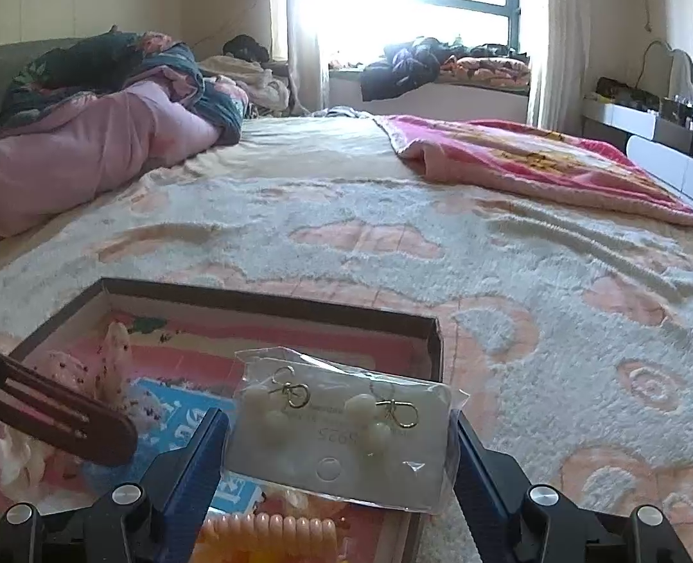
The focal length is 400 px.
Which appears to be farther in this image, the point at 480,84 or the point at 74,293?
the point at 480,84

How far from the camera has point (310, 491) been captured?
9.5cm

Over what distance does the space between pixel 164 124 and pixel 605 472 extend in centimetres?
95.7

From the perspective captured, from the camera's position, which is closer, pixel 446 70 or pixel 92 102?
pixel 92 102

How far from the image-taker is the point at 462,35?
2.662 m

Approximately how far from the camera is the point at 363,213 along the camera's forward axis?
1.718 feet

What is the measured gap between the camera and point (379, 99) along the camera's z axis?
2.489 m

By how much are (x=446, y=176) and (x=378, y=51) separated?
8.241 feet

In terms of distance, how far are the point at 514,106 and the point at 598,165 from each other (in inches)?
70.01

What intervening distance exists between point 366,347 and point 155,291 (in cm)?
18.6

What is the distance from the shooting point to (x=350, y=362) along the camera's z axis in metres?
0.271

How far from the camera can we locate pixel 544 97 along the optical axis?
7.119 feet

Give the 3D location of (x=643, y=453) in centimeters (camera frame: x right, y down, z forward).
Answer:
(19.7, 10.6, 18.5)

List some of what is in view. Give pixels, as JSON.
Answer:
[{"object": "orange spiral hair tie", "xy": [268, 531]}]

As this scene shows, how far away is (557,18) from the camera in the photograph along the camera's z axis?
1.898 m

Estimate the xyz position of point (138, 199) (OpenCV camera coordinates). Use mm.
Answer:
(-374, -155, 636)

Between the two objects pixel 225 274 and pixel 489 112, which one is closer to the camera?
pixel 225 274

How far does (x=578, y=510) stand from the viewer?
0.062 metres
